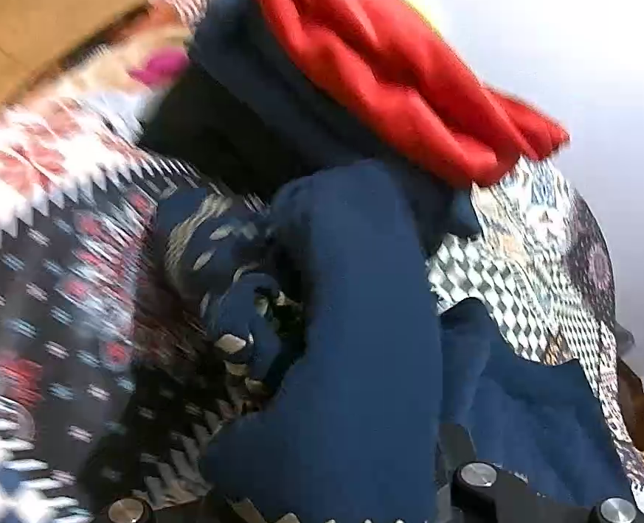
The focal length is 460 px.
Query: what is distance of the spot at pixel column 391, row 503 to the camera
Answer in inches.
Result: Roughly 2.6 inches from the viewpoint.
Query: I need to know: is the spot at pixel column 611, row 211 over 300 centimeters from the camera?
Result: No.
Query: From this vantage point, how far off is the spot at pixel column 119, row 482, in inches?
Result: It's roughly 6.6 inches from the lens.
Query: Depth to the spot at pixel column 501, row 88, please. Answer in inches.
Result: The spot at pixel column 501, row 88 sits about 51.2 inches away.
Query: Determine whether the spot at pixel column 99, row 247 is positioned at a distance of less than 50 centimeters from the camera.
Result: Yes.
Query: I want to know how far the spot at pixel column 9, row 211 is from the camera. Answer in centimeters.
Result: The depth is 19.2 centimeters.
